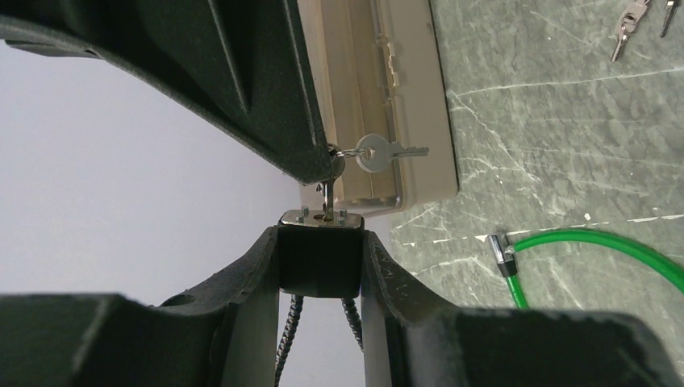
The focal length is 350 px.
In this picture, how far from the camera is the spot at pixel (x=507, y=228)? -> I'd say 46.6 cm.
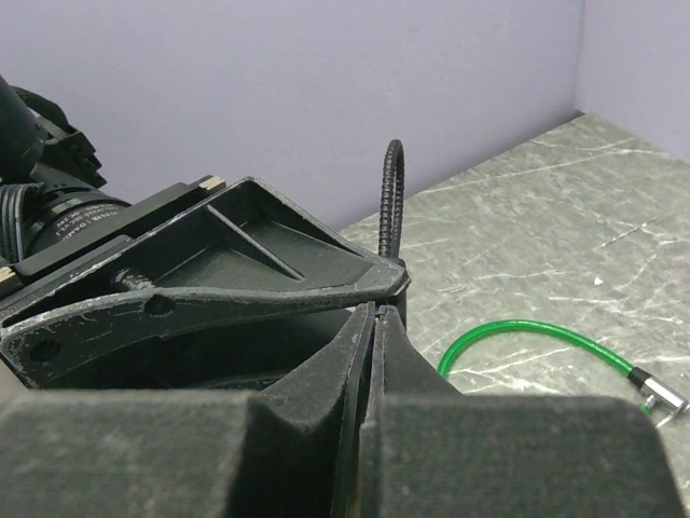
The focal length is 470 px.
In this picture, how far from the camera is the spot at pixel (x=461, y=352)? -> I'd say 57.5 cm.
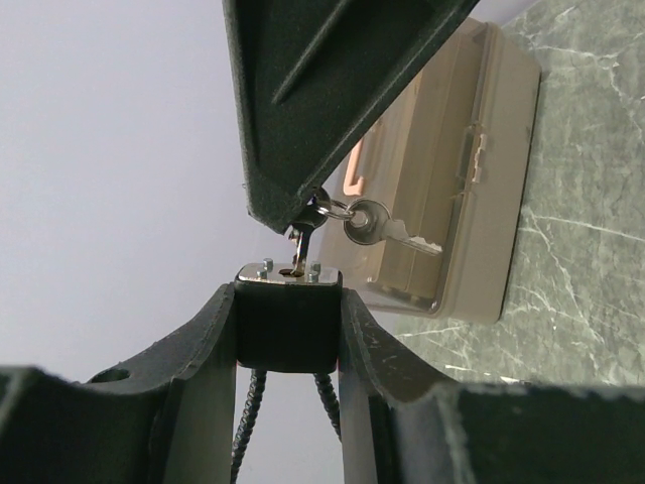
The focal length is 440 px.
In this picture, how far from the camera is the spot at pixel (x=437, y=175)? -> I'd say 57.6 cm.
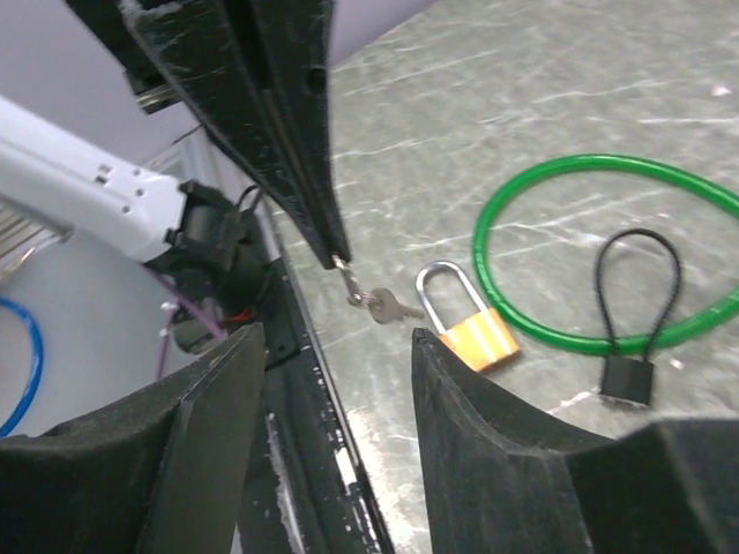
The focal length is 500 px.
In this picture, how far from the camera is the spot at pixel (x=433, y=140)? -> I'd say 54.7 cm.
